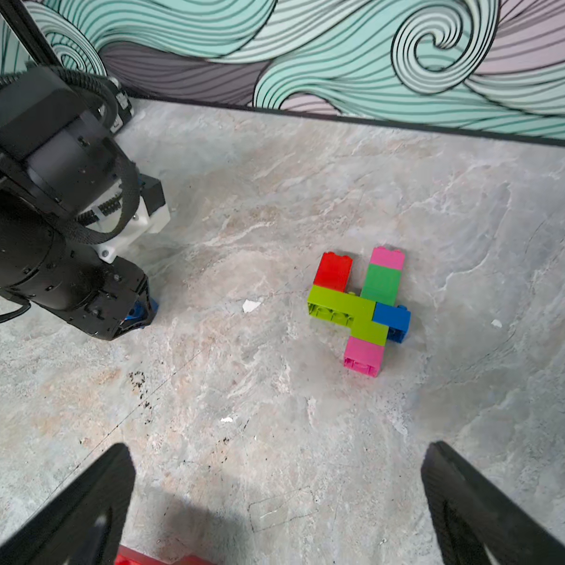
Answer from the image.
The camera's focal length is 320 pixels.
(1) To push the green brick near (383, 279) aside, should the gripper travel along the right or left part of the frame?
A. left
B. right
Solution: B
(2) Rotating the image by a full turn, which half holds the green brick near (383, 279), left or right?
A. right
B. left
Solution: A
